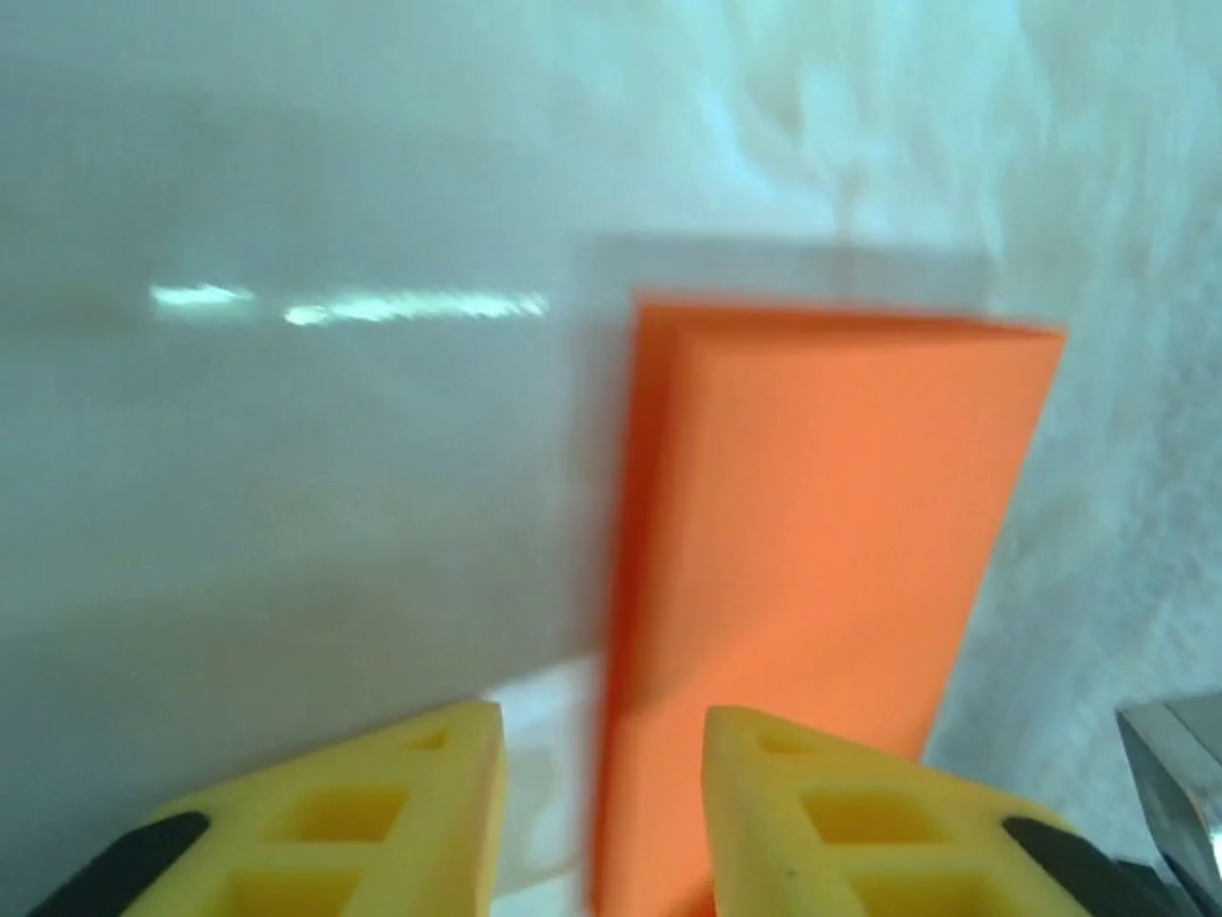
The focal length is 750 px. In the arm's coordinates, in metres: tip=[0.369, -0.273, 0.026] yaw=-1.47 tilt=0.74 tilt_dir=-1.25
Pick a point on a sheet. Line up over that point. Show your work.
Sheet: pixel (821, 516)
Where the gripper would land: (553, 701)
Error right in the image: about 0.036 m
Error up in the image: about 0.022 m
Image right, in the arm's axes = (cos(yaw), sin(yaw)) = (cos(-1.47), sin(-1.47)) = (0.101, -0.995)
Image up, in the arm's axes = (-sin(yaw), cos(yaw)) = (0.995, 0.101)
Move = error right * image right + error up * image up = 0.036 * (0.101, -0.995) + 0.022 * (0.995, 0.101) = (0.026, -0.034) m
Goal = tip + move = (0.369, -0.273) + (0.026, -0.034) = (0.395, -0.307) m
Distance to move = sqrt(0.026^2 + (-0.034)^2) = 0.043 m
Already lined up (within 0.02 m)? 0.043 >= 0.02, so no
